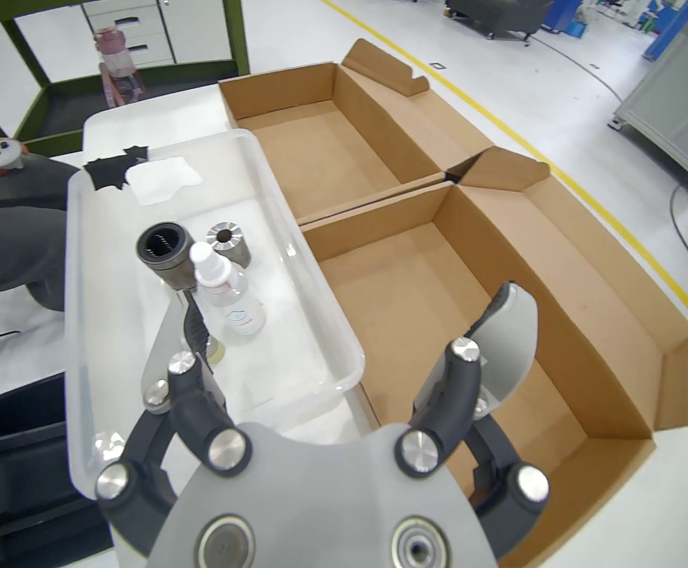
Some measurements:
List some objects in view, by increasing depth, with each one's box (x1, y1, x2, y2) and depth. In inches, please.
1. translucent plastic bin: [66, 130, 364, 498], 11.0 in
2. dark metal cylinder: [136, 222, 197, 290], 11.0 in
3. silver metal cylinder: [206, 222, 251, 268], 11.5 in
4. open cardboard box: [302, 148, 688, 566], 12.9 in
5. open cardboard box: [219, 39, 492, 225], 17.8 in
6. pink water bottle: [95, 27, 145, 108], 27.6 in

